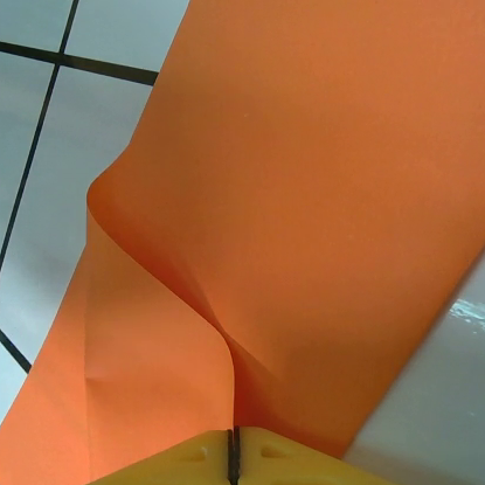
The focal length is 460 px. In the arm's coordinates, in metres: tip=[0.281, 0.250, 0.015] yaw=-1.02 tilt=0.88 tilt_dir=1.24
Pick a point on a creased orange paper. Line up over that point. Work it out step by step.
Creased orange paper: at (327, 157)
Where the gripper would land: (250, 452)
Offset right in the image ≈ 0.023 m
Offset up in the image ≈ 0.057 m
Image right, in the arm's axes = (cos(yaw), sin(yaw)) = (cos(-1.02), sin(-1.02)) = (0.523, -0.852)
Image up, in the arm's axes = (-sin(yaw), cos(yaw)) = (0.852, 0.523)
Move = offset right * image right + offset up * image up = 0.023 * (0.523, -0.852) + 0.057 * (0.852, 0.523) = (0.061, 0.010) m
Goal = tip + move = (0.281, 0.250) + (0.061, 0.010) = (0.342, 0.260) m
Distance to move = sqrt(0.061^2 + 0.010^2) = 0.062 m
Lined up before the move (within 0.02 m)? 0.062 >= 0.02, so no
